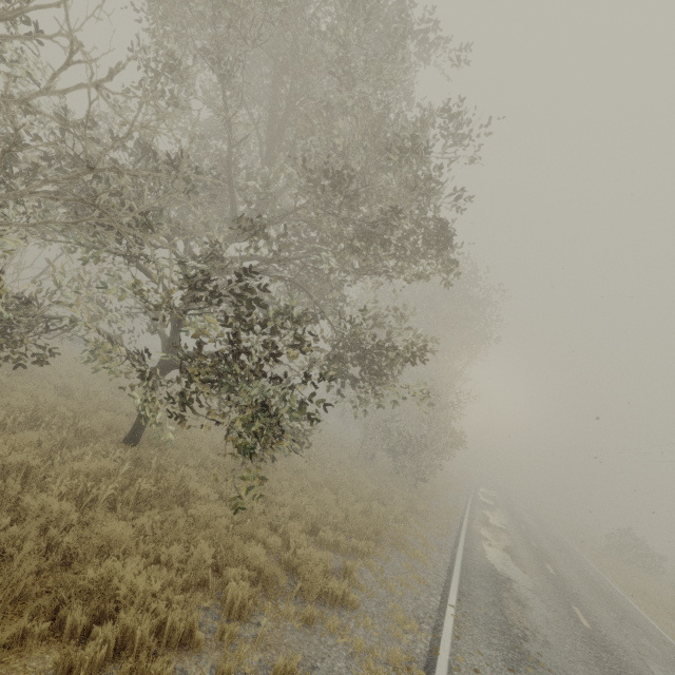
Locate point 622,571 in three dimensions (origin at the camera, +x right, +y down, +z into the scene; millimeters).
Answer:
(17857, 14622, 21125)

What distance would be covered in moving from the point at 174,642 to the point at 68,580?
5.43 ft

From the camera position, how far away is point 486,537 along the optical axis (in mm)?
16234

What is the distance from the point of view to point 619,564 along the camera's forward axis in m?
23.5

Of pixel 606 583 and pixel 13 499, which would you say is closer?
pixel 13 499

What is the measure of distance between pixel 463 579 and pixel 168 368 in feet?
34.8

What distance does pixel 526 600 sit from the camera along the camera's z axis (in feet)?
32.7

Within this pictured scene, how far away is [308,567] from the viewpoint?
656 centimetres

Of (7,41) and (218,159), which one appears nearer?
(7,41)

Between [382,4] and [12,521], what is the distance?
47.3ft

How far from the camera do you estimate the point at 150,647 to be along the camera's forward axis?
157 inches

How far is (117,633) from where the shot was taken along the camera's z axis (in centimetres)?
400

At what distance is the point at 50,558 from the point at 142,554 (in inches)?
50.9

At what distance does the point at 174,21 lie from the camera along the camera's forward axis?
8570 mm

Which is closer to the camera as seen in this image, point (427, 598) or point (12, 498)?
point (12, 498)

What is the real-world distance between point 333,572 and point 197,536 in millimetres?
3379

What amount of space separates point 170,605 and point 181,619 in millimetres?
701

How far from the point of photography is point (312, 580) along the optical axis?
6348 millimetres

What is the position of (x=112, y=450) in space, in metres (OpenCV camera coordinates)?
(-5.57, 2.80, 8.34)

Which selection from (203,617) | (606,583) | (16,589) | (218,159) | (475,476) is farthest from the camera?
(475,476)

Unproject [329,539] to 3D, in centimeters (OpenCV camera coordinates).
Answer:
(-21, 526, 878)

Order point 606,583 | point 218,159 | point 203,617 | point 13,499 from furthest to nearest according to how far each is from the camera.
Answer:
point 606,583, point 218,159, point 13,499, point 203,617
